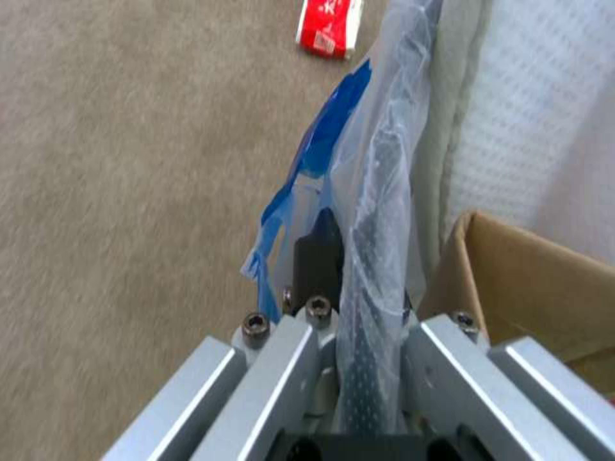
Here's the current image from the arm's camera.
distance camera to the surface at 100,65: 47.2 cm
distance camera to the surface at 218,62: 52.2 cm
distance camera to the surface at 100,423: 33.0 cm
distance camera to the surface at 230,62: 52.7 cm
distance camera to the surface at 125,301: 37.5 cm
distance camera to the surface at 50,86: 44.3 cm
